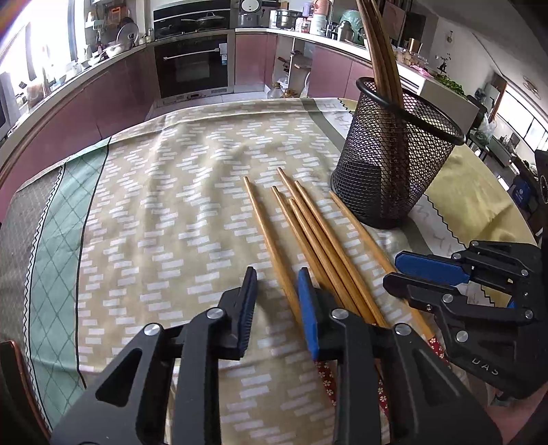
Please identify which of the point at (343, 336) and the oven near (192, 65) is nearest the camera. Tell me briefly. -> the point at (343, 336)
depth of the point at (125, 303)
Answer in a sentence. -> The camera is 10.4 cm from the point at (125, 303).
What depth would a depth sensor at the camera report for the point at (208, 249)? Tell me briefly. -> 13.6 cm or so.
Quick one: depth of the point at (178, 76)? Tell me briefly. -> 162.6 cm.
Need depth of the point at (338, 168) from the camera. Answer in a sentence. -> The point at (338, 168) sits about 16.8 cm away.
How much distance separates the camera from the point at (393, 206)? Tell me briefly. -> About 14.3 cm.
need distance the point at (208, 249) to the oven near (192, 65)
Tell me briefly. -> Estimated: 231.1 cm.
Tell me the distance between the camera and the point at (235, 214). Tell me briefly. -> 15.5 cm or so.
